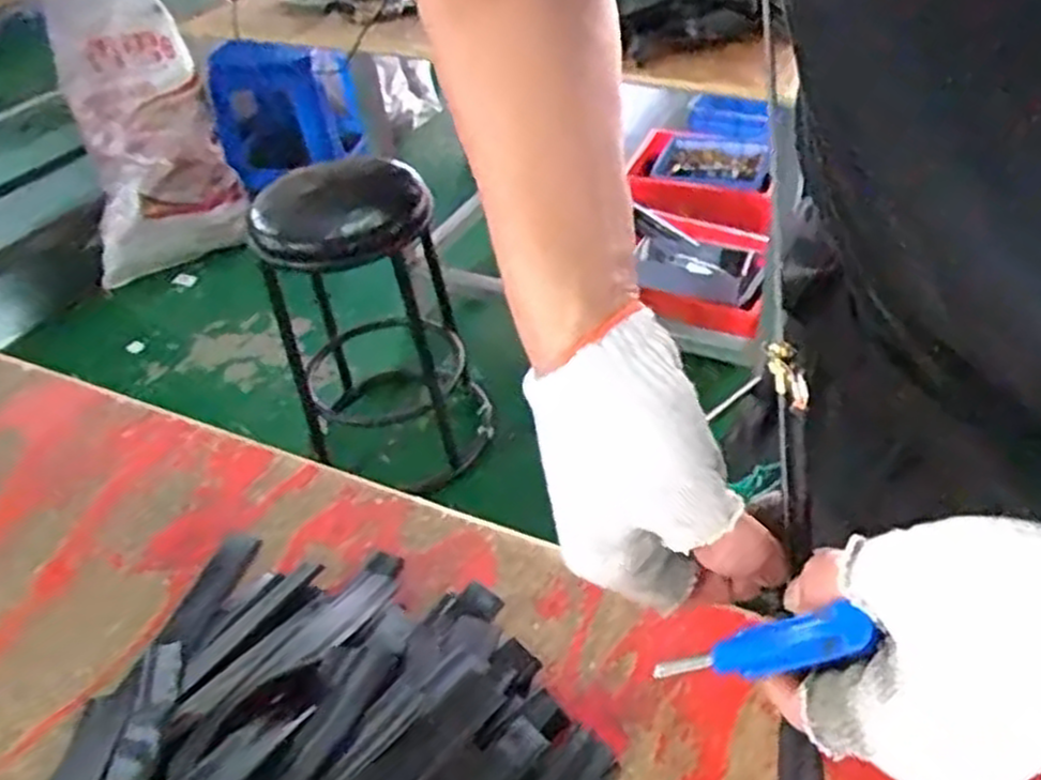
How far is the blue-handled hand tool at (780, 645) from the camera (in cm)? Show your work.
Edges: (653, 677), (873, 621)
Real size across the view ≈ 8.2 cm
Size in the image = √((873 - 653)² + (677 - 621)²) = 227 px
Focal length ≈ 840 px
Depth = focal length × real size / size in the image = 840 × 8.2 / 227 = 30.3 cm
